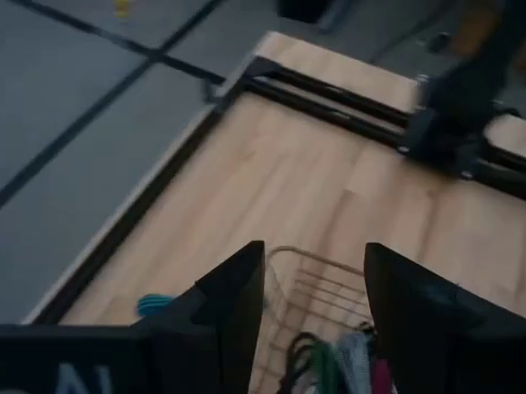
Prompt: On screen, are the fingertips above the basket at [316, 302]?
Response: Yep

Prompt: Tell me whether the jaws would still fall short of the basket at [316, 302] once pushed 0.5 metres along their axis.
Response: Nope

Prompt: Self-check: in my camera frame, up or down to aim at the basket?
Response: down

